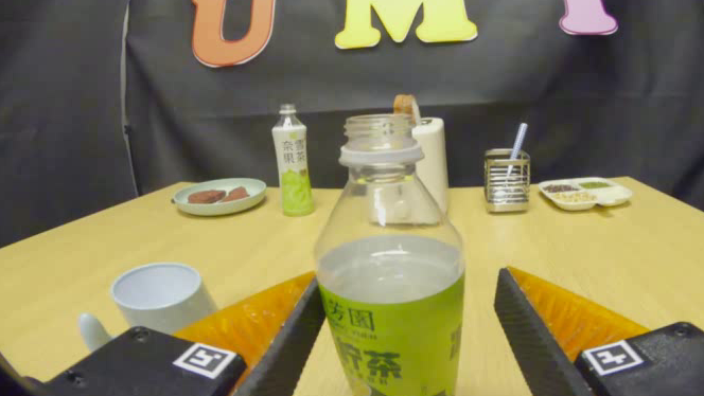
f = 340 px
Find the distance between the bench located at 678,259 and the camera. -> Approx. 25.6 cm.
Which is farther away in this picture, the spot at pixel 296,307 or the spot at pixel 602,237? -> The spot at pixel 602,237.
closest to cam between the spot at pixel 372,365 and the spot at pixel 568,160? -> The spot at pixel 372,365.
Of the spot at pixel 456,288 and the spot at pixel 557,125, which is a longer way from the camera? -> The spot at pixel 557,125.
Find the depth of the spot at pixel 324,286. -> Approx. 12.7 cm.
